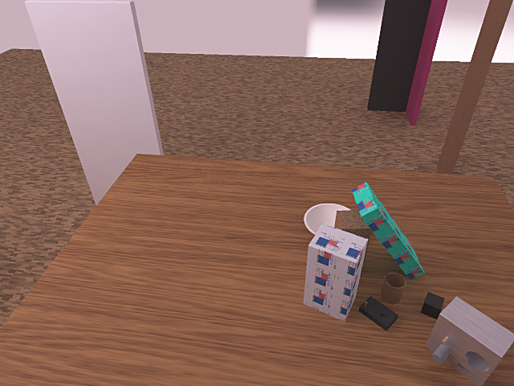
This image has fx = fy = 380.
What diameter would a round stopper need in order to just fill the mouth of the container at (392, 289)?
roughly 3.7 centimetres
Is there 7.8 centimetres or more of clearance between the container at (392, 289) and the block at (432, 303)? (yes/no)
no
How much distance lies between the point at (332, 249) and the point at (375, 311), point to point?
roughly 17.7 centimetres
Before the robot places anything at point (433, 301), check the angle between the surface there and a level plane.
roughly 1°
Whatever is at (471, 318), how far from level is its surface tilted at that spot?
roughly 0°
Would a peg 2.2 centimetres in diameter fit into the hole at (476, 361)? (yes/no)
yes
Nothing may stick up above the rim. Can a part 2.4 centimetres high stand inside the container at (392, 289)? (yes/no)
yes
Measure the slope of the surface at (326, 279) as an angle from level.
roughly 90°
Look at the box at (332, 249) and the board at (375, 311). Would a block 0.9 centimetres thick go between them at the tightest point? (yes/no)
yes
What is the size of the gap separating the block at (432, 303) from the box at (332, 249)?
roughly 12.3 centimetres
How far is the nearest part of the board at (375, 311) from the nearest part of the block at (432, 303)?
roughly 5.1 centimetres
